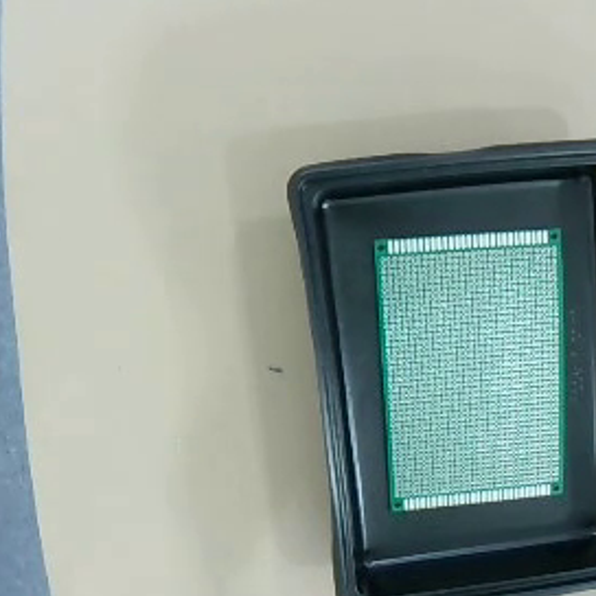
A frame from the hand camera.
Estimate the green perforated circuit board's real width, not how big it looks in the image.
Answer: approximately 79 mm
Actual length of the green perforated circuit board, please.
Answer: approximately 118 mm
